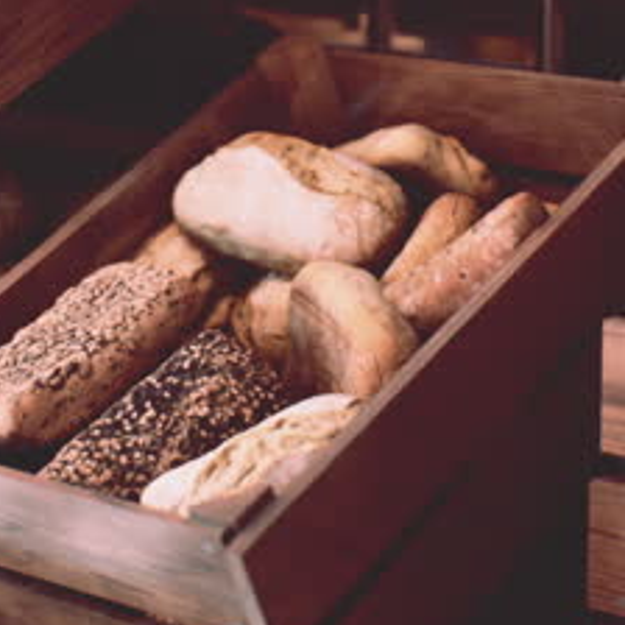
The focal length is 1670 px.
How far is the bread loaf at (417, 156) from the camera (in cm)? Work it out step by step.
Endpoints: (344, 143), (489, 196)
Actual span ≈ 14.8 cm
Span in pixels = sqrt((489 - 344)^2 + (196 - 143)^2) = 154 px
Depth = focal length * actual span / span in pixels = 1670 * 14.8 / 154 = 160.5 cm
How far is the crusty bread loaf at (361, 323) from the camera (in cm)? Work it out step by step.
Endpoints: (356, 267), (356, 399)
Actual span ≈ 10.8 cm
Span in pixels = 399 - 267 = 132 px
Depth = focal length * actual span / span in pixels = 1670 * 10.8 / 132 = 136.6 cm
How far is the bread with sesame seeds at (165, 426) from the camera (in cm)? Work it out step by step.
Endpoints: (67, 485), (260, 356)
Actual span ≈ 18.4 cm
Span in pixels = sqrt((260 - 67)^2 + (485 - 356)^2) = 232 px
Depth = focal length * actual span / span in pixels = 1670 * 18.4 / 232 = 132.4 cm
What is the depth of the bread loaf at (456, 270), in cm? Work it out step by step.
Endpoints: (402, 315), (544, 205)
Actual span ≈ 15.1 cm
Span in pixels = sqrt((544 - 402)^2 + (315 - 205)^2) = 180 px
Depth = focal length * actual span / span in pixels = 1670 * 15.1 / 180 = 140.1 cm
